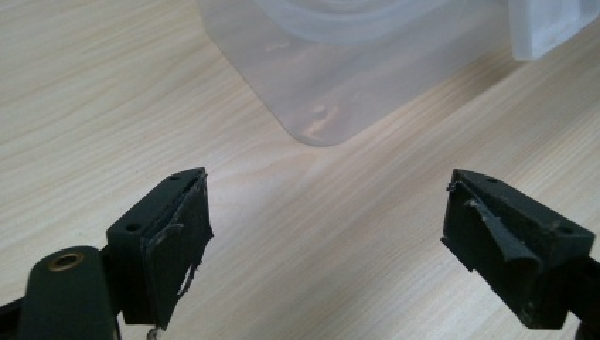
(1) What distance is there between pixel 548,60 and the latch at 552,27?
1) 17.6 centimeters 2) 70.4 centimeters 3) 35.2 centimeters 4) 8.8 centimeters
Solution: 4
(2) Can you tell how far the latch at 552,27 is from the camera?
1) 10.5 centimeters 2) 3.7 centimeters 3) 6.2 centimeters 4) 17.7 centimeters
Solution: 4
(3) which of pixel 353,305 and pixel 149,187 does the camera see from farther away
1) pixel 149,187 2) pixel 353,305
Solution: 1
